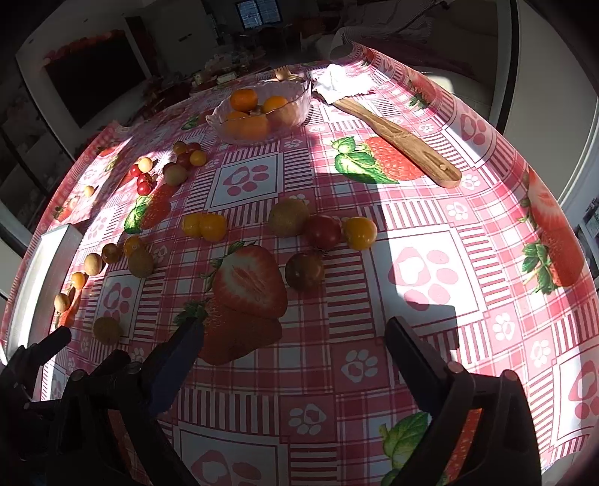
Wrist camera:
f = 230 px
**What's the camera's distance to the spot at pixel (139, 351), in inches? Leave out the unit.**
5.3

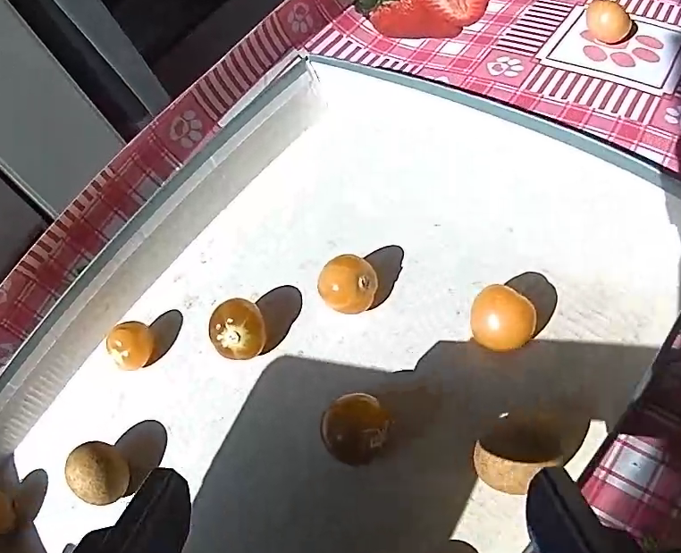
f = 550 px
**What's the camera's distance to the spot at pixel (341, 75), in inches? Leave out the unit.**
9.9

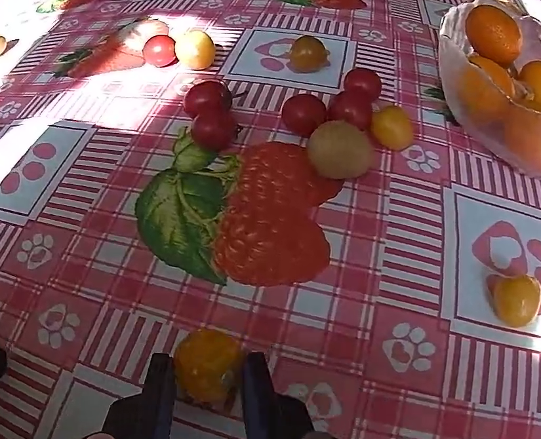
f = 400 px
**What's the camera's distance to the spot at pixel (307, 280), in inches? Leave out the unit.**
5.7

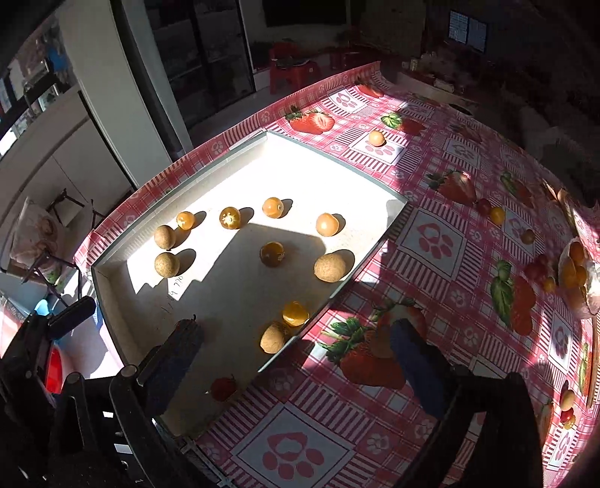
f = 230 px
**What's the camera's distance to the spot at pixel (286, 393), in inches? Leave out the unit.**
6.1

